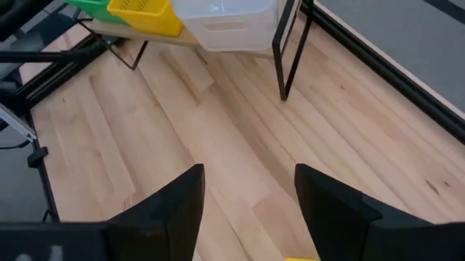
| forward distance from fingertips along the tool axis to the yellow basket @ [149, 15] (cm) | 29.6 |
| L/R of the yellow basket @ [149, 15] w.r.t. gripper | left |
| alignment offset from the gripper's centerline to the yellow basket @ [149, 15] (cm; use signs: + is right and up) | (-13.3, 9.8) |
